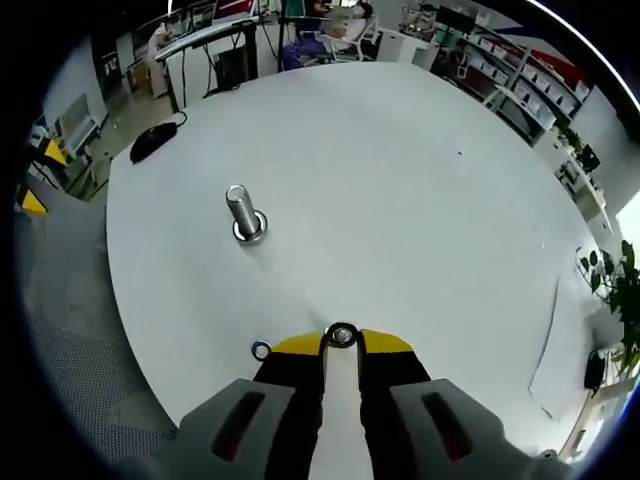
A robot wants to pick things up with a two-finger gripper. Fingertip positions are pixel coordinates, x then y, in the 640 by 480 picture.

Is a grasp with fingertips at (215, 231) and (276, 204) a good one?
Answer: Yes

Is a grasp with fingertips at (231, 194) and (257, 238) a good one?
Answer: Yes

